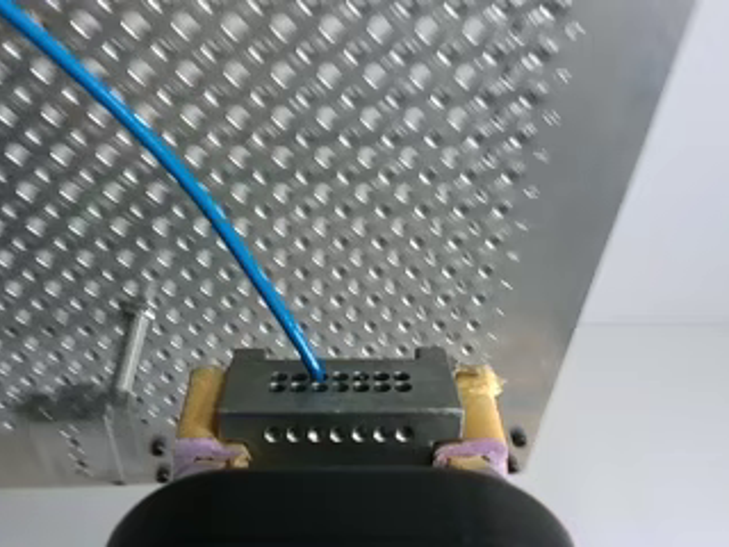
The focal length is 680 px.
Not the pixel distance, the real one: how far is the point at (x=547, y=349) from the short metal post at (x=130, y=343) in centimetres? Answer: 23.0 cm.
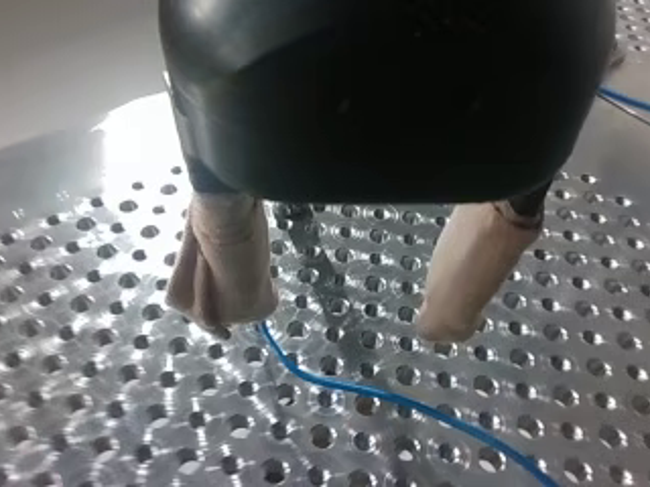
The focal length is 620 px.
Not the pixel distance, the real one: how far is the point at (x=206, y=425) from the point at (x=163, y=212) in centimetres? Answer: 10.8 cm.
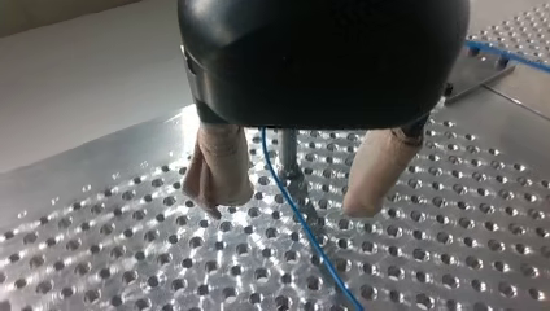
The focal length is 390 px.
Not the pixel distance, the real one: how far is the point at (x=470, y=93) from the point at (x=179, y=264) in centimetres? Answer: 27.6 cm.
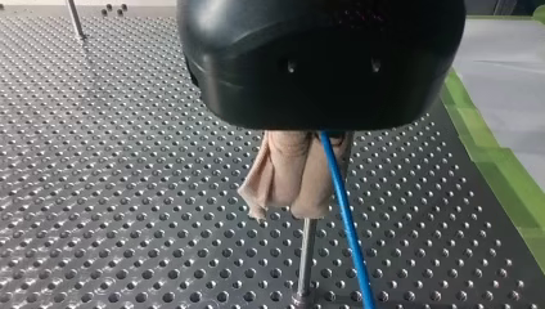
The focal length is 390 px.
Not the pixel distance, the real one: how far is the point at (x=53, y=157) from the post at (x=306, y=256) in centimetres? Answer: 31.1 cm.
